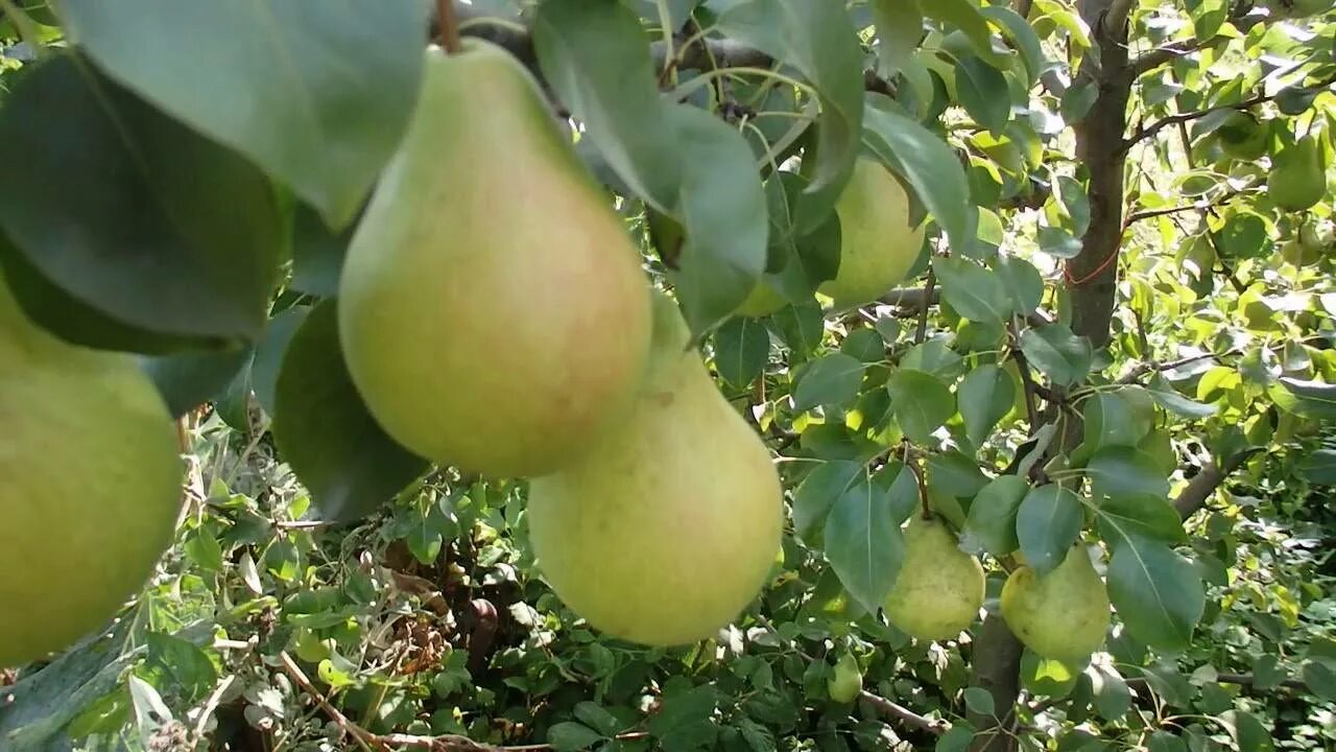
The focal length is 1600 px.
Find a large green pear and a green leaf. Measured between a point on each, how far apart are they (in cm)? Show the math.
Large green pear: pixel (491, 281), depth ≈ 35.3 cm
Green leaf: pixel (718, 217), depth ≈ 40.1 cm
Offset in the image plane ≈ 5.5 cm
Depth offset = 40.1 − 35.3 = 4.8 cm
Total distance = √(offset in the image plane² + depth offset²) = √(5.5² + 4.8²) = 7.3 cm
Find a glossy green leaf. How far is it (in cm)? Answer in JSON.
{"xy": [333, 427], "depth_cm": 43.2}
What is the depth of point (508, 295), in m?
0.35
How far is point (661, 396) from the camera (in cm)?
44.6
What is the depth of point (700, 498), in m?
0.43
